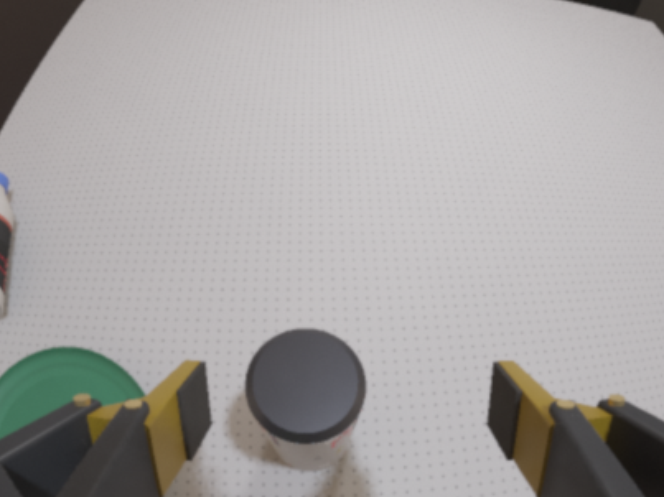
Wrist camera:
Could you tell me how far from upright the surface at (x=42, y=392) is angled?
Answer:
90 degrees.
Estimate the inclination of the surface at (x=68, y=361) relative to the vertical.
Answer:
69 degrees.
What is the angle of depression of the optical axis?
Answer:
58 degrees.
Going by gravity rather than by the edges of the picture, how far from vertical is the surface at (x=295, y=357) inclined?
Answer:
90 degrees.
